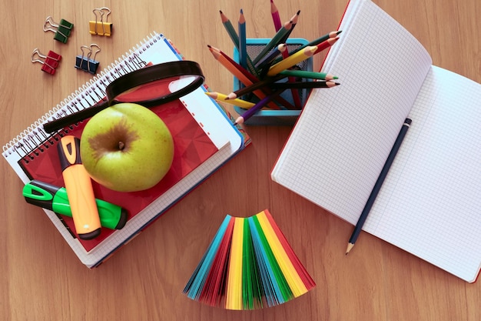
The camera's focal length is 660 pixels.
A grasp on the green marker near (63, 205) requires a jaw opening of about 2.7 cm.
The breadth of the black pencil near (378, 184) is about 0.7 cm.
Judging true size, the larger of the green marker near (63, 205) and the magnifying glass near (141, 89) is the magnifying glass.
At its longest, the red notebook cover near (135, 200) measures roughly 20.4 cm.
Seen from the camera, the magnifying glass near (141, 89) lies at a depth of 71.9 cm.
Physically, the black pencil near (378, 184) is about 16.5 cm in length.
